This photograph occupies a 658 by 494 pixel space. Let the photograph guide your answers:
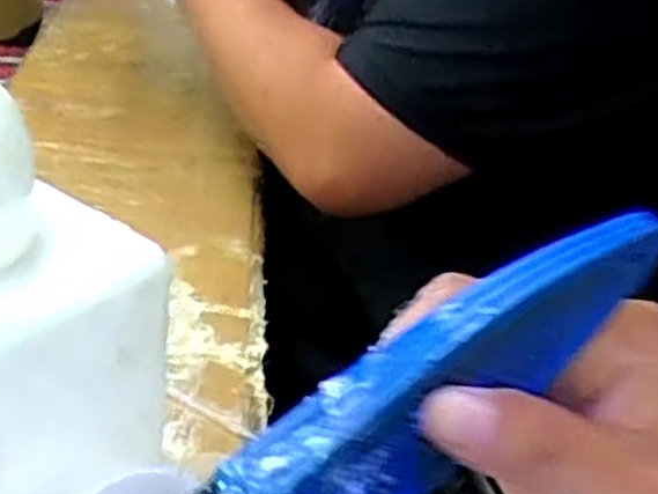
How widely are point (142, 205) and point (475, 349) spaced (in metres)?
0.524

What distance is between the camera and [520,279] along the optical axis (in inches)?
8.44

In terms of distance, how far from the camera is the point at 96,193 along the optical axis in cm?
71.4

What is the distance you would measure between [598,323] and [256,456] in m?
0.089

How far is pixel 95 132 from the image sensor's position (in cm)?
79.3

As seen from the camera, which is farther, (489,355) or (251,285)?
(251,285)

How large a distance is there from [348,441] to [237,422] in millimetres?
296

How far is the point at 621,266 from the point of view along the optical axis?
0.709 ft

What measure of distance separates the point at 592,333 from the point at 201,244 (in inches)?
17.96

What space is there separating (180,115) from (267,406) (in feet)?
1.244

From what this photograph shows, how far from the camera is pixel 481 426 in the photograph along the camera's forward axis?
8.27 inches

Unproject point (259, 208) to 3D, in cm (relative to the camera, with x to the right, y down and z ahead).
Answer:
(-5.5, -3.0, 72.2)

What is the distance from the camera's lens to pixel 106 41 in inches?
38.25

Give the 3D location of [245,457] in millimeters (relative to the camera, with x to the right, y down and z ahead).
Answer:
(-20, 51, 217)

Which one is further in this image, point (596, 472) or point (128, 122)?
point (128, 122)

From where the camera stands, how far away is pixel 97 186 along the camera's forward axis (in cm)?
72.6

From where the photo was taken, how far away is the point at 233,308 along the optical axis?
0.583 metres

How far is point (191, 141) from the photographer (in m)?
0.781

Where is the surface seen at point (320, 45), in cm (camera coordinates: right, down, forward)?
(-0.6, -13.3, 61.5)

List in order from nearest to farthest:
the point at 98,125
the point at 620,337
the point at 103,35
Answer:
the point at 620,337
the point at 98,125
the point at 103,35

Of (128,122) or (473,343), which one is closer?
(473,343)

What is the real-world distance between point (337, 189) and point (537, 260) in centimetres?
40.9

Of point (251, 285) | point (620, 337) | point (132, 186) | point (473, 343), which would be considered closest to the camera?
point (473, 343)
